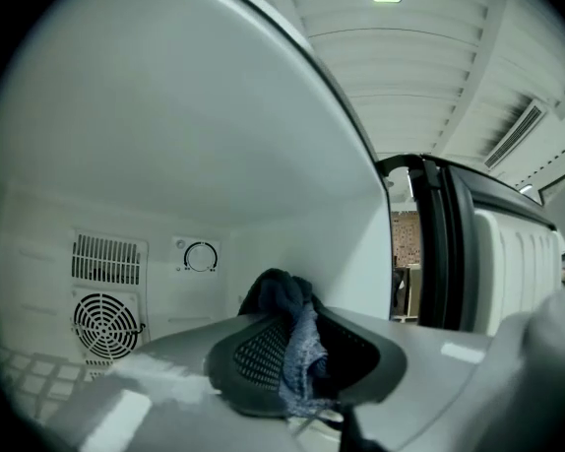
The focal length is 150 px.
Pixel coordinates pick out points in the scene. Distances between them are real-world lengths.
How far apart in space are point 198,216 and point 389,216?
189 mm

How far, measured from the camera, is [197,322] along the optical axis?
0.556 ft

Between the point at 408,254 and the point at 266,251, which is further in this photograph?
the point at 408,254

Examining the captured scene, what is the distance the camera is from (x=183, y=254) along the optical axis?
0.177 metres

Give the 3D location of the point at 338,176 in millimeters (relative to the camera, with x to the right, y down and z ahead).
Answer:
(29, -27, 74)

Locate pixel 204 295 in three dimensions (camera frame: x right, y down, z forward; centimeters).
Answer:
(-11.0, 9.5, 18.5)

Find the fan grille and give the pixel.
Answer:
(106,322)

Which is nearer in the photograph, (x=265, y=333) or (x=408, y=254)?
(x=265, y=333)

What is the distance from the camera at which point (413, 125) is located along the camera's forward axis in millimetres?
1337

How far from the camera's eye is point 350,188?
0.084 m

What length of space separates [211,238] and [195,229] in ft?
0.083

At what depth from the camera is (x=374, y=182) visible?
0.079 metres

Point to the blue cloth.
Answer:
(301, 355)

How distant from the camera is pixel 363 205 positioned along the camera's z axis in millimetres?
97

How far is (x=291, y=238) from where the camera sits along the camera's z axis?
0.482 ft

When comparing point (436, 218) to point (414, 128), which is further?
point (414, 128)

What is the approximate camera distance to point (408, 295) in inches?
86.53

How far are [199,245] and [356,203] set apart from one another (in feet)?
0.644

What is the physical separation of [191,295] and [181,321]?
0.122ft
